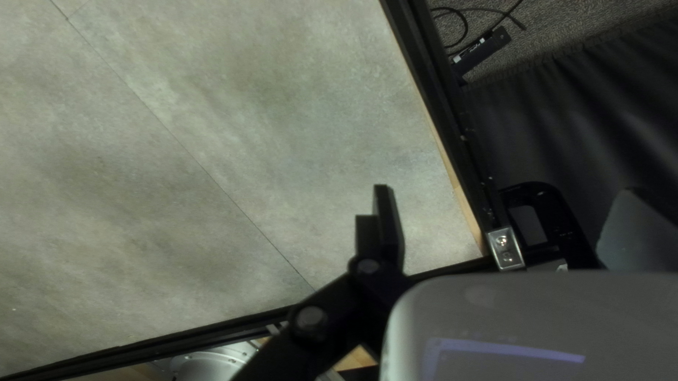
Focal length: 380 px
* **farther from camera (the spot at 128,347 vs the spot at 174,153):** The spot at 128,347
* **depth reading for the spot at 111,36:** 22.5 centimeters
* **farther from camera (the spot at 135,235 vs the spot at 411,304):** The spot at 135,235
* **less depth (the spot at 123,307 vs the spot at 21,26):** The spot at 21,26
